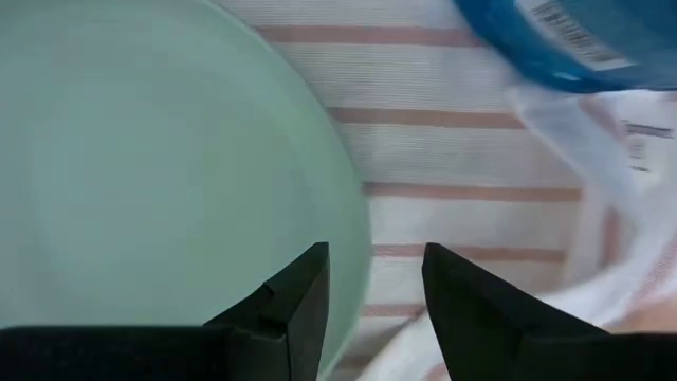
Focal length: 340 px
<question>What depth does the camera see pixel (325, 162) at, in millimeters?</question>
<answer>156</answer>
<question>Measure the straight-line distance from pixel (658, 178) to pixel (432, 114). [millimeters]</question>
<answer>96</answer>
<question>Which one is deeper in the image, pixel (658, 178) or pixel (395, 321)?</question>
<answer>pixel (395, 321)</answer>
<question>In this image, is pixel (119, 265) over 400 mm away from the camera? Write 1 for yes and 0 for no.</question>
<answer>0</answer>
